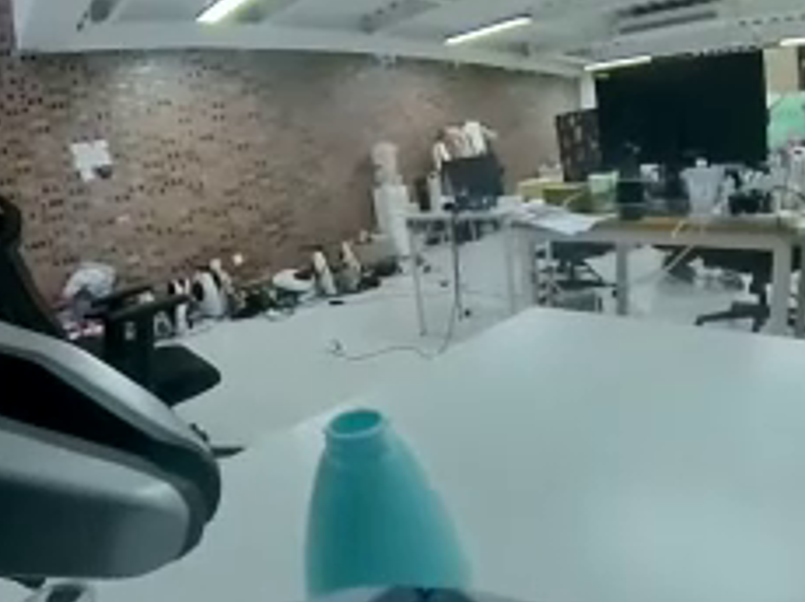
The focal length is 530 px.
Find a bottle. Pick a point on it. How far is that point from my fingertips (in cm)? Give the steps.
Where the fingertips would meet: at (396, 574), depth ≈ 10.7 cm
Bottle: at (383, 505), depth ≈ 19.2 cm
Ahead = object depth − fingertip depth = 19.2 − 10.7 = 8.5 cm
Right of the fingertips ≈ -1.0 cm
Down from the fingertips ≈ 1.5 cm
Total distance = √(ahead² + right² + down²) = √(8.5² + (-1.0)² + 1.5²) = 8.7 cm
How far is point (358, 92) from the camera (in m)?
5.748
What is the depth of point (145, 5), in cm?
392.5
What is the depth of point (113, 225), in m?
4.084
